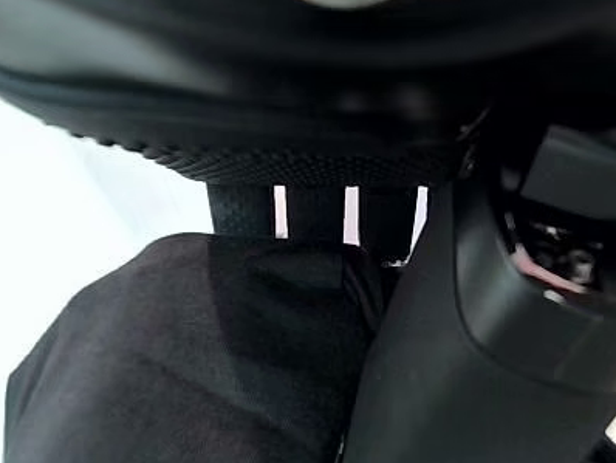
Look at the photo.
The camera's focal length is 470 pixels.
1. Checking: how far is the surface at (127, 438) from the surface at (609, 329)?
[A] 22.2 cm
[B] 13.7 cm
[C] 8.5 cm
C
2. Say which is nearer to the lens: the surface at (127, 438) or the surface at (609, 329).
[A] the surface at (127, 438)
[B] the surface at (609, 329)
B
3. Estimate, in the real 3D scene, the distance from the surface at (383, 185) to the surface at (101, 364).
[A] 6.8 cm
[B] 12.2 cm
A
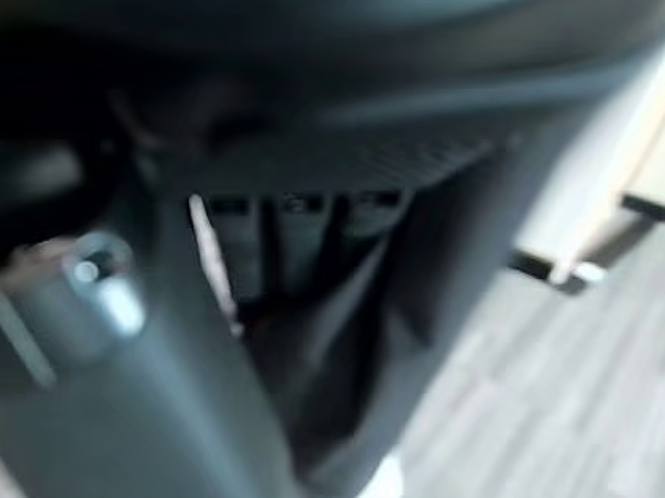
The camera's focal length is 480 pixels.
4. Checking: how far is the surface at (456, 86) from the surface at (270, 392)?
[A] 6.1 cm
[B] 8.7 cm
B
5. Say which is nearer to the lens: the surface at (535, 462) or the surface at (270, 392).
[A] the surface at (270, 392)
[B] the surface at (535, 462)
A
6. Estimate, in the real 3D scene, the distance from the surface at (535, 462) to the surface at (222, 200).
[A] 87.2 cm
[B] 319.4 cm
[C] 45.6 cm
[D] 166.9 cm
A
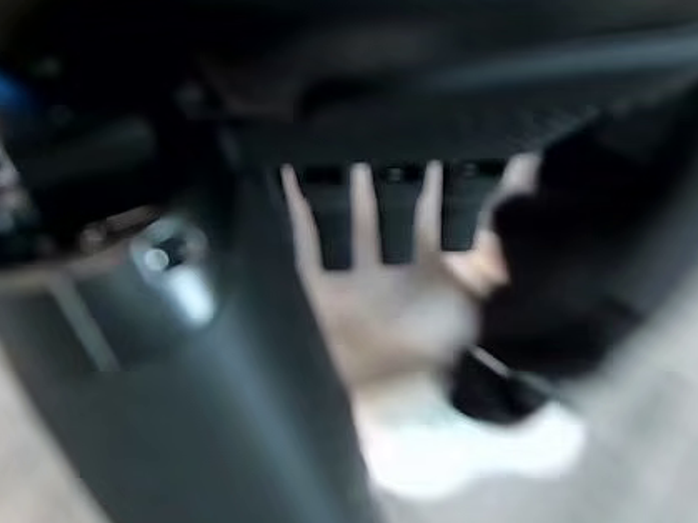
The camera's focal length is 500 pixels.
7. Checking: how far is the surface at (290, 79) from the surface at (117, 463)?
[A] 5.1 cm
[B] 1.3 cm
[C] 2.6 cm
A
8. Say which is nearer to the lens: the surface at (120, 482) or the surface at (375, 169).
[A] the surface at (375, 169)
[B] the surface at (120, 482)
B
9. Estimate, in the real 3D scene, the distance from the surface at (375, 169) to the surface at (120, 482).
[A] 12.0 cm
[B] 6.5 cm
B
